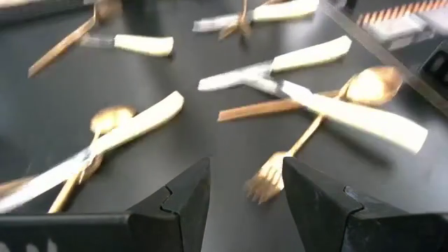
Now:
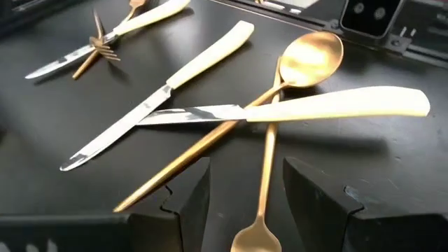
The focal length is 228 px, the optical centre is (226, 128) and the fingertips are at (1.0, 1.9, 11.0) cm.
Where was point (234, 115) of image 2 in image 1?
[302, 100]
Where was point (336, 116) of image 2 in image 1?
[367, 131]
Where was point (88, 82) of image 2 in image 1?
[224, 45]
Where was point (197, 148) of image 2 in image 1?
[263, 109]
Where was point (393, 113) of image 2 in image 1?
[398, 142]
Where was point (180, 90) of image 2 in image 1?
[277, 74]
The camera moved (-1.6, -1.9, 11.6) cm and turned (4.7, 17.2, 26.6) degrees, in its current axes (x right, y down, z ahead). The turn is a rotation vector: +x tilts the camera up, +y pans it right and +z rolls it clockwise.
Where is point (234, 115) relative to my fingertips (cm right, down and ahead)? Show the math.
Match in image 1: (302, 100)
Lens distortion: small, but the point shifts too little to triangulate reliably
Depth ≈ 16.8 cm
Right of the camera = (x - centre x) * depth / focal length = (234 - 226) * 16.8 / 228 = 0.6 cm
Down from the camera = (y - centre y) * depth / focal length = (115 - 128) * 16.8 / 228 = -1.0 cm
From the fingertips = (right, down, depth) - fingertips = (0.6, -1.0, 16.8) - (1.0, 1.9, 11.0) = (-0.4, -2.9, 5.8) cm
Would closing now pinch that exact spot? no
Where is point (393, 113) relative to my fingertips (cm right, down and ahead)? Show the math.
Match in image 1: (398, 142)
Lens distortion: small
Without the rotation = (398, 142) rotated by (-4.7, -17.2, -26.6) degrees = (304, 104)
Shift in x = 304 - 393 = -89 px
Pixels from centre = 304 - 226 = 78 px
Depth = (focal length * move right - pixels from centre * move ahead) / shift = (228 * (-1.6) - 78 * 11.6) / (-89) = (-364.8 - 904.8) / (-89) = -1269.6 / (-89) = 14.3 cm
Right of the camera = (x - centre x) * depth / focal length = (393 - 226) * 14.3 / 228 = 10.5 cm
Down from the camera = (y - centre y) * depth / focal length = (113 - 128) * 14.3 / 228 = -0.9 cm
From the fingertips = (right, down, depth) - fingertips = (10.5, -0.9, 14.3) - (1.0, 1.9, 11.0) = (9.5, -2.8, 3.3) cm
Would closing now pinch that exact spot? no
